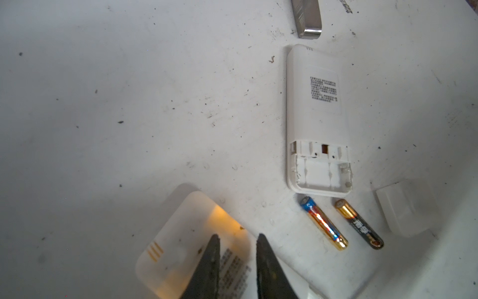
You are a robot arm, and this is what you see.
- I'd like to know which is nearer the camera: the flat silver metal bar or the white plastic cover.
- The white plastic cover is the nearer one.
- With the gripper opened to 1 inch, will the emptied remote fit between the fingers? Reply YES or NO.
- NO
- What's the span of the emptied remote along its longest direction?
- About 4.7 inches.
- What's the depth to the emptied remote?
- About 5.4 inches from the camera.
